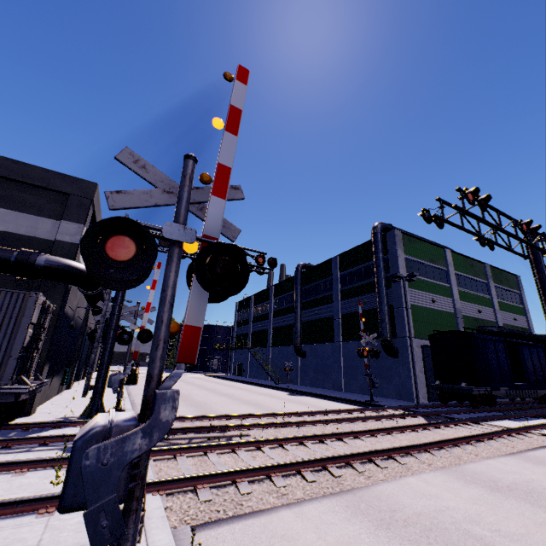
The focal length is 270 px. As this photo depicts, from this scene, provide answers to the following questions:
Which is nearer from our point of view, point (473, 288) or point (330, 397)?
point (330, 397)

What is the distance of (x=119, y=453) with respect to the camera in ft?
8.21

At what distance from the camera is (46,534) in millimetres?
3732

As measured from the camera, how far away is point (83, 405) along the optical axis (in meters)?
13.7

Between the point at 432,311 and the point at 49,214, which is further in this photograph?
the point at 432,311

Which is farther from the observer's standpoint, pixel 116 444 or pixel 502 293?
pixel 502 293

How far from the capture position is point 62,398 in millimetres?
15664

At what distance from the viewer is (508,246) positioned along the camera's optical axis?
13.2 metres

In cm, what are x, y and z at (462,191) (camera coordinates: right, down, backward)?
(728, -312, -1047)

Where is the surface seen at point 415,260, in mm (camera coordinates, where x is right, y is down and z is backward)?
(13838, -1198, -26438)

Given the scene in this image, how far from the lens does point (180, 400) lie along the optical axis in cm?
1886

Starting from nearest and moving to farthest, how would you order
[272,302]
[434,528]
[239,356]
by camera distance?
[434,528]
[272,302]
[239,356]

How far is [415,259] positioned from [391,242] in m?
3.09

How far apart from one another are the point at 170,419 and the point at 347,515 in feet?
14.7

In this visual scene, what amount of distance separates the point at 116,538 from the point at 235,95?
6.02 m

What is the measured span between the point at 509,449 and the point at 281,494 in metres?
9.29

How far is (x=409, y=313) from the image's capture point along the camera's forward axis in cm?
2358

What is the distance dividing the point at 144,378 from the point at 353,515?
41.5 metres

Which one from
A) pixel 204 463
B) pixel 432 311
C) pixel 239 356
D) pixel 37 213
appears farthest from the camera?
pixel 239 356

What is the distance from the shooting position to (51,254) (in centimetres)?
1253

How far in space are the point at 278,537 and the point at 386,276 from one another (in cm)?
2321

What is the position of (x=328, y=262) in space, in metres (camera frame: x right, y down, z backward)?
(6.87, -1.33, -34.09)

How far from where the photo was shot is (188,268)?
3887mm
